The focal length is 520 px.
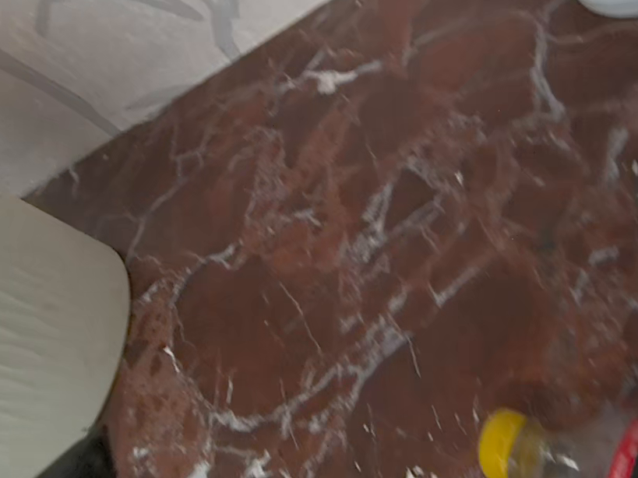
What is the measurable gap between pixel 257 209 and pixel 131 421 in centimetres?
17.6

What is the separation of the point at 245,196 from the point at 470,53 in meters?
0.215

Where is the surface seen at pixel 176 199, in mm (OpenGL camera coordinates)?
(-133, 38, -515)

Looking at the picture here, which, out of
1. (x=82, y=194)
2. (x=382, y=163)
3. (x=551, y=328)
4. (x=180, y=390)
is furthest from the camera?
(x=82, y=194)

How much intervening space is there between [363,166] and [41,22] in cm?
39.0

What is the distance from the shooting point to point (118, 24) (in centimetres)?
54.7

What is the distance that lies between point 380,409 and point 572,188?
0.159 m

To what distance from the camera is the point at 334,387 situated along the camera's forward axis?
13.20 inches

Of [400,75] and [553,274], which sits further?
[400,75]

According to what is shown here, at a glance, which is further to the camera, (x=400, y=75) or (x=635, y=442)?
(x=400, y=75)

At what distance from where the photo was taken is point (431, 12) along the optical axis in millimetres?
397

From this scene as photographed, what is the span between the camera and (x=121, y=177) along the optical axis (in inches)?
23.54

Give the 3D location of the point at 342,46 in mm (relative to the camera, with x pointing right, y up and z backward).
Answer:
(22, 161, -450)

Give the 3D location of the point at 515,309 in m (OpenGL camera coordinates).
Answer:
(0.107, -0.034, -0.281)

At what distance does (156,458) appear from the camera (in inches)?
16.03

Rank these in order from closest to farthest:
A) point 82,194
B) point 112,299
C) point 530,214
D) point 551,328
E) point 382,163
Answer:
point 551,328 → point 530,214 → point 382,163 → point 112,299 → point 82,194

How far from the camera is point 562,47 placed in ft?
1.031

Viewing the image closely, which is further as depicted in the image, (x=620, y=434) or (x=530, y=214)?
(x=530, y=214)

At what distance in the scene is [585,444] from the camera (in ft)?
0.663

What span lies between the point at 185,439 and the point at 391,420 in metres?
0.163

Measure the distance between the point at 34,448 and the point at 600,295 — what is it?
0.408 metres

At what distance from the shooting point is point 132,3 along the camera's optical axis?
20.70 inches

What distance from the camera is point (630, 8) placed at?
282 mm
